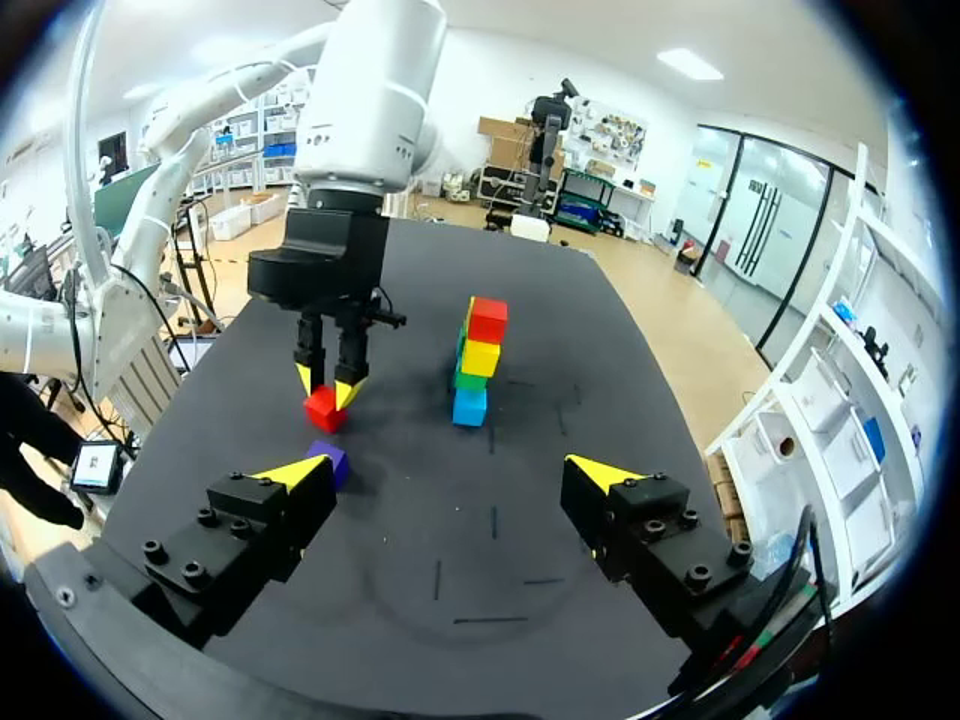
<question>Does moving the purple cube seen at (x=318, y=446) leftward, as the camera sees it, eat into the gap between it and the red cube seen at (x=488, y=315)?
1) no
2) yes</question>
<answer>1</answer>
<question>If you cropped inward from the left edge of this photo, which would be cut off first, the purple cube seen at (x=318, y=446) or the yellow cube seen at (x=482, y=356)?
1) the yellow cube
2) the purple cube</question>
<answer>2</answer>
